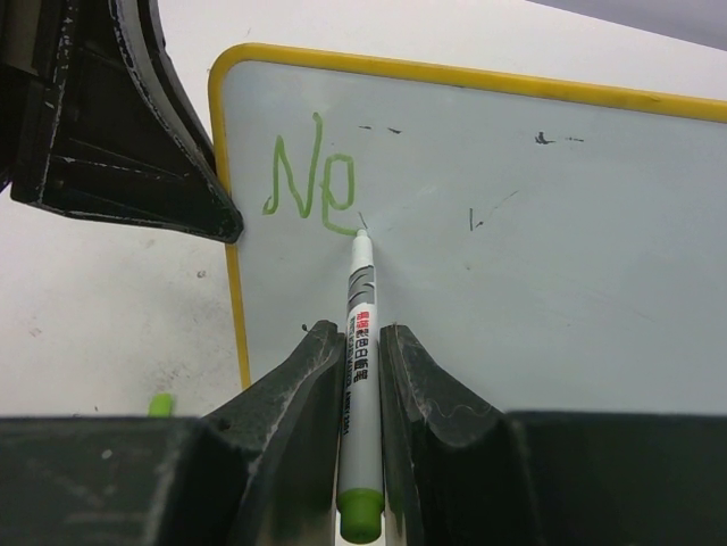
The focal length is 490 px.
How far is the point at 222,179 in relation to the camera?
0.22 meters

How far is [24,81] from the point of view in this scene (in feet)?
0.54

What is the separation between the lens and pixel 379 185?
20.2 centimetres

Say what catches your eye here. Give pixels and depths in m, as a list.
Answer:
- whiteboard [598,262]: 0.194 m
- marker [361,295]: 0.170 m

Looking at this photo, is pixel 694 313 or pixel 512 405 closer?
pixel 694 313

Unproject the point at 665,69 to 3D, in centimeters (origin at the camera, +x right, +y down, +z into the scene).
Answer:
(29.7, -20.0, 47.5)

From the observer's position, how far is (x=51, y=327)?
0.37 meters

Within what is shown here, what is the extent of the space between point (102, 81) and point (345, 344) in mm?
129

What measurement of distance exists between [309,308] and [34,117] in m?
0.14

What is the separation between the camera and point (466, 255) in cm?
20.9

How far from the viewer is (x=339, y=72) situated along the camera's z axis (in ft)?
0.60

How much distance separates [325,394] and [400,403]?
0.01m

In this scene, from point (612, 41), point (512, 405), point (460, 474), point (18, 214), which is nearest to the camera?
point (460, 474)

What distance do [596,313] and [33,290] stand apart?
40.3 centimetres

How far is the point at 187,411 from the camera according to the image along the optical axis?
32.7 centimetres

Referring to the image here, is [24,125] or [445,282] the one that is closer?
[24,125]

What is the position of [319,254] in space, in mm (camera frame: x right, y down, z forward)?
(-20, -9, 228)

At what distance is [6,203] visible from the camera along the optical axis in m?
0.44
